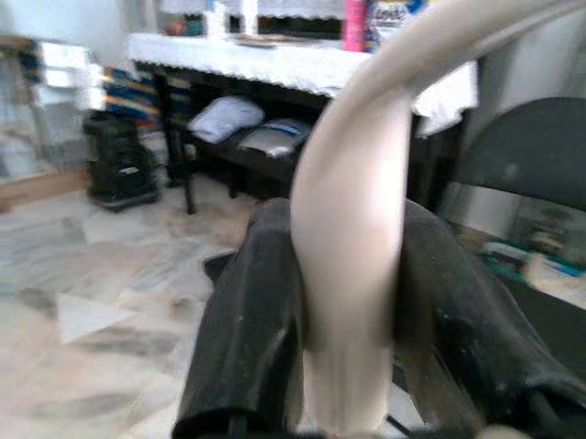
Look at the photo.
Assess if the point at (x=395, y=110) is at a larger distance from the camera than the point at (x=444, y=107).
No.

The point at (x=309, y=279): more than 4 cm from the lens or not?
Yes.

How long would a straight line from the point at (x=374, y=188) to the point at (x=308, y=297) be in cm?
2.5 cm.

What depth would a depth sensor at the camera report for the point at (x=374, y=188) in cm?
6.1 cm.

